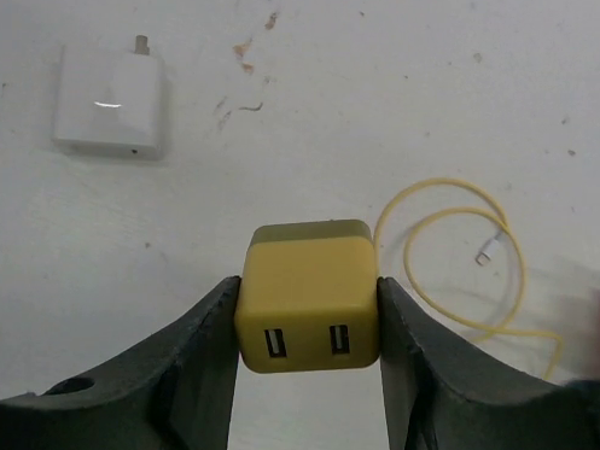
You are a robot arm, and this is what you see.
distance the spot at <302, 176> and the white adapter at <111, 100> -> Roughly 4.8 inches
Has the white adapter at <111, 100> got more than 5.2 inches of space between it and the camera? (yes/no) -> Yes
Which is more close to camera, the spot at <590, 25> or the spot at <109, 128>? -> The spot at <109, 128>
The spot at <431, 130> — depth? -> Roughly 13.3 inches
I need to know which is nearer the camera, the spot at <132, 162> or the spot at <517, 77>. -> The spot at <132, 162>
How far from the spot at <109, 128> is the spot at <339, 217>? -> Roughly 5.8 inches
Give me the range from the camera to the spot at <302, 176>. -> Roughly 12.3 inches
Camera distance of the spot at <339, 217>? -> Roughly 12.3 inches
